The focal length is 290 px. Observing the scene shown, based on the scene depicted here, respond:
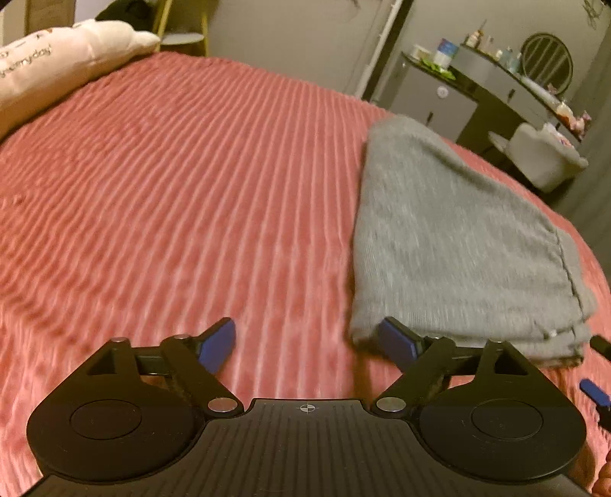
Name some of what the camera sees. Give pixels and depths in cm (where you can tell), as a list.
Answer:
- cream pillow [57,61]
- folded grey knit pants [458,237]: 24.9 cm

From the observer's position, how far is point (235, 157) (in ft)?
0.896

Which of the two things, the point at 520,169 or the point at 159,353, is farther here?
the point at 520,169

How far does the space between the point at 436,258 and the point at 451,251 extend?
0.100 feet

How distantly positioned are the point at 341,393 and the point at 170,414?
5.25 inches

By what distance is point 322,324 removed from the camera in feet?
0.626

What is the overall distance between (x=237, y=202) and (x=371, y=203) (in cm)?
11.3

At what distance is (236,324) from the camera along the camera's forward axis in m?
0.174

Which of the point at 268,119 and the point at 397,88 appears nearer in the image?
the point at 268,119

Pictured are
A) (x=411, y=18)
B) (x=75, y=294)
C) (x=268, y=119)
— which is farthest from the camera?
(x=411, y=18)

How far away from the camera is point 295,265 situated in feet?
0.696

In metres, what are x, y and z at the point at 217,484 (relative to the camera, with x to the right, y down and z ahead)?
(-0.016, 0.042, 0.038)

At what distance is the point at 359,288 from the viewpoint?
0.614 ft

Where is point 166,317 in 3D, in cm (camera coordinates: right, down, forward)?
(-8.9, 3.9, 16.2)

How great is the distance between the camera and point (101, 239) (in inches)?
7.09

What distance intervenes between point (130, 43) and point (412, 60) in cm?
130.5

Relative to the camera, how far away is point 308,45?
4.466 ft

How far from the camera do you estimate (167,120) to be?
0.284m
